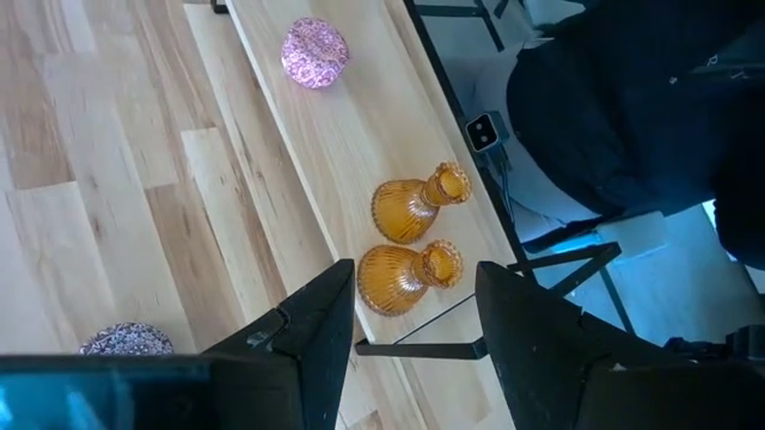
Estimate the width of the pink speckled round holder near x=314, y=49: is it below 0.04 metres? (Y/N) N
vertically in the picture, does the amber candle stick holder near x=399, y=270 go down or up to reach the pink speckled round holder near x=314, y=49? up
